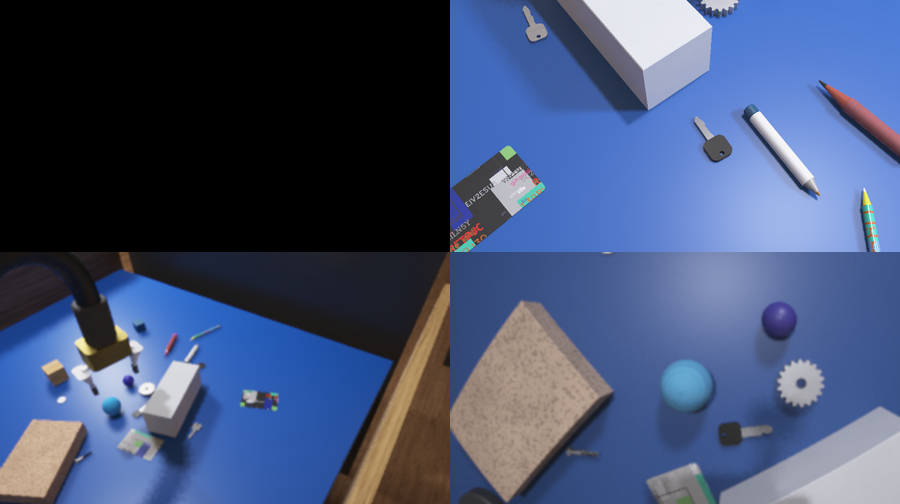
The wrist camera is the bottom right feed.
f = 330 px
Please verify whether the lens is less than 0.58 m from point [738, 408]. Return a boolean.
True
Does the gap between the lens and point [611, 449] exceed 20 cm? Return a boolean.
True
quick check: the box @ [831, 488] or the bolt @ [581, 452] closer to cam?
I'd say the box.
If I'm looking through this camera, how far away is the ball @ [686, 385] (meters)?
I'd say 0.248 m.
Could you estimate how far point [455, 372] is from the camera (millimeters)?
346 mm, roughly.
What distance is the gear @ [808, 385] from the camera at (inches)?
Depth: 10.3 in.
